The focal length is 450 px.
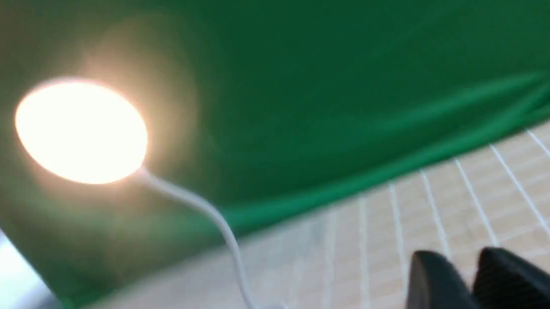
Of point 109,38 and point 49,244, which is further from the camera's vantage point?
point 49,244

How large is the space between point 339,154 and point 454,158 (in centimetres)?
16.8

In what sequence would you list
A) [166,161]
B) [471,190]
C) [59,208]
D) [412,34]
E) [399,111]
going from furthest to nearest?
[59,208], [166,161], [399,111], [412,34], [471,190]

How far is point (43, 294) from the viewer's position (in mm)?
1024

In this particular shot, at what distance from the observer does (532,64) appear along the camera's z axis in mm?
594

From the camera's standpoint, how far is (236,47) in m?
0.647

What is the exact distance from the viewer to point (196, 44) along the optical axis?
0.652 meters

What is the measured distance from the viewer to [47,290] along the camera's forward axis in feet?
3.329

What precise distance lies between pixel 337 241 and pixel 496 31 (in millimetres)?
349

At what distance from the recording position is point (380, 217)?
24.34 inches

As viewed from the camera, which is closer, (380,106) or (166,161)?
(380,106)

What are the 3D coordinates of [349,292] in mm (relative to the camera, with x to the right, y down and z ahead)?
(86, 159, 515)

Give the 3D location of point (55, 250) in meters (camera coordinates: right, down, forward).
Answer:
(-0.415, 0.183, 0.875)

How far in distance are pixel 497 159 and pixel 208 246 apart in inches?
18.98

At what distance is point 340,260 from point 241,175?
0.774 feet

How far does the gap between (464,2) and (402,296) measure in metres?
0.377

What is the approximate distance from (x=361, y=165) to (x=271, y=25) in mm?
251

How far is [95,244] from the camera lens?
2.800 feet

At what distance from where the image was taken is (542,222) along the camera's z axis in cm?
44.6

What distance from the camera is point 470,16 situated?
582 mm

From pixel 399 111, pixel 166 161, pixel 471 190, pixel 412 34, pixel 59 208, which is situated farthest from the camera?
pixel 59 208

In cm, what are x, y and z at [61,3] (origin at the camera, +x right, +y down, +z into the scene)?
(-29.8, -21.2, 65.3)

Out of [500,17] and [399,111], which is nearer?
[500,17]
